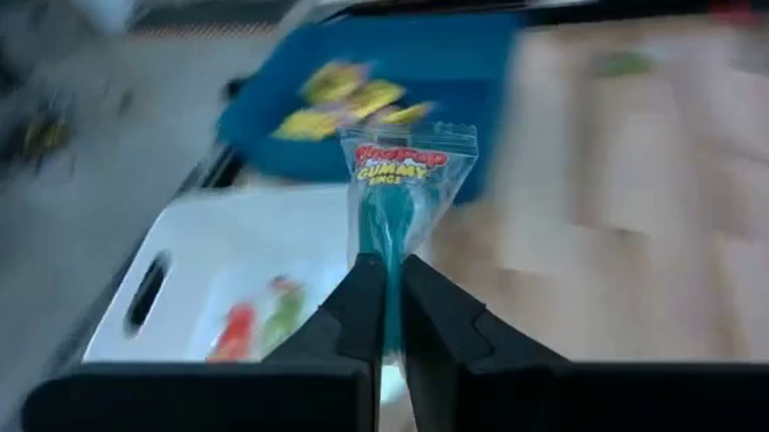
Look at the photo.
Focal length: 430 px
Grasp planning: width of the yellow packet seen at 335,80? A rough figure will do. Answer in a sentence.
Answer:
I'd say 68 millimeters.
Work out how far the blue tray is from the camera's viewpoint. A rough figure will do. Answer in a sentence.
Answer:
I'd say 455 millimeters.
